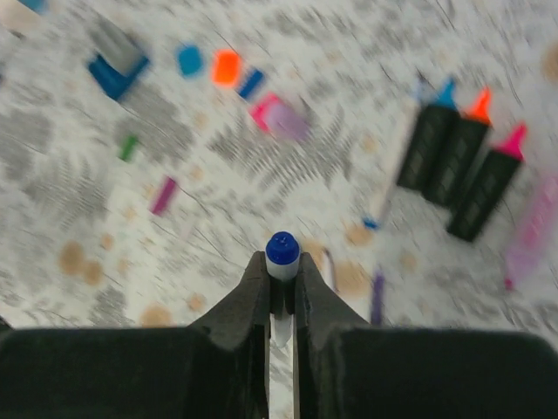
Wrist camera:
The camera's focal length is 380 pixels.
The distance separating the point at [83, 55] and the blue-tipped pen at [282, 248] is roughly 51 cm.
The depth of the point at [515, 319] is 27 cm.
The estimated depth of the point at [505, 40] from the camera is 31 cm.
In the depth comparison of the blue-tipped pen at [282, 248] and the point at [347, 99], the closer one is the blue-tipped pen at [282, 248].
